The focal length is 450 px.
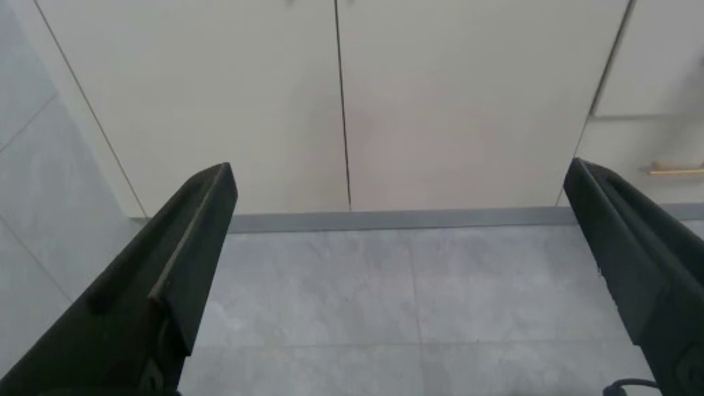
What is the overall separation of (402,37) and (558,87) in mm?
270

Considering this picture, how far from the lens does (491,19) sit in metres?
0.629

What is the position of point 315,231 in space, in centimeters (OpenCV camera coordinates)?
(-8.8, 8.0, 110.4)

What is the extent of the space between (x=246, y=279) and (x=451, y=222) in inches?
19.20

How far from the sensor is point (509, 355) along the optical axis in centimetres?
81.5

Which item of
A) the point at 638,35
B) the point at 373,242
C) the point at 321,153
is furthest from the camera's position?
the point at 373,242

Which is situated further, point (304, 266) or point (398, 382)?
point (304, 266)

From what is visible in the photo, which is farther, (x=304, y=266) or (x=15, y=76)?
(x=304, y=266)

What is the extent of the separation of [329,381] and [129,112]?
58.3cm

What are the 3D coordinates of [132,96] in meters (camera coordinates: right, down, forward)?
(-0.358, -0.166, 0.745)

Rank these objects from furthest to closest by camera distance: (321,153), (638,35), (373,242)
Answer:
(373,242), (321,153), (638,35)

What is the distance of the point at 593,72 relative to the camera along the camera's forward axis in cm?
68.6

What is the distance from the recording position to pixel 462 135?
0.788 m

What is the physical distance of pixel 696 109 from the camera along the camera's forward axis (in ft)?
2.401

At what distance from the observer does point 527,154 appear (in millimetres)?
817

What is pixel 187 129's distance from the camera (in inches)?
31.32

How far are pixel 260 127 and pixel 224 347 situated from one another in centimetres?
43.7

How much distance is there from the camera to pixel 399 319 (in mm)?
893

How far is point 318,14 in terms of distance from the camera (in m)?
0.633

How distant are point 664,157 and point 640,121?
0.389 feet

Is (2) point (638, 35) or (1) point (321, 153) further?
(1) point (321, 153)

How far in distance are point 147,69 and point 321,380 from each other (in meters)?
0.601

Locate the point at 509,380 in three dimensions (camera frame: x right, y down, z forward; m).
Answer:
(0.278, 0.321, 0.783)
